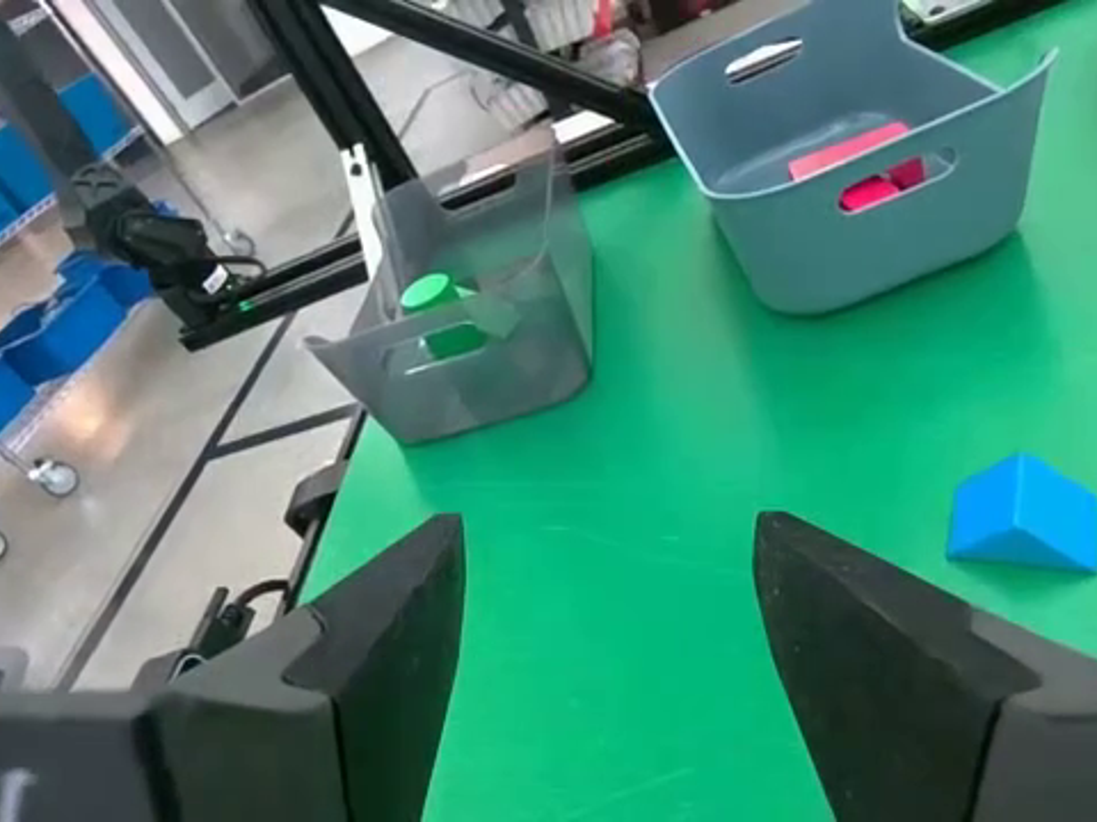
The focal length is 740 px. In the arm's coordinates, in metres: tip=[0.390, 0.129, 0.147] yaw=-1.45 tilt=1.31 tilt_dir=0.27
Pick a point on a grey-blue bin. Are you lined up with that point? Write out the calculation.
Grey-blue bin: at (853, 158)
Spot straight below the gripper: below the image
Gap right in the image ≈ 0.092 m
Gap up in the image ≈ 0.212 m
Image right, in the arm's axes = (cos(yaw), sin(yaw)) = (cos(-1.45), sin(-1.45)) = (0.121, -0.993)
Image up, in the arm's axes = (-sin(yaw), cos(yaw)) = (0.993, 0.121)
Move = gap right × image right + gap up × image up = 0.092 × (0.121, -0.993) + 0.212 × (0.993, 0.121) = (0.222, -0.066) m
Goal = tip + move = (0.390, 0.129) + (0.222, -0.066) = (0.612, 0.063) m
Length of the move = √(0.222² + (-0.066)²) = 0.232 m
Lined up (within 0.02 m)? 0.232 ≥ 0.02, so no
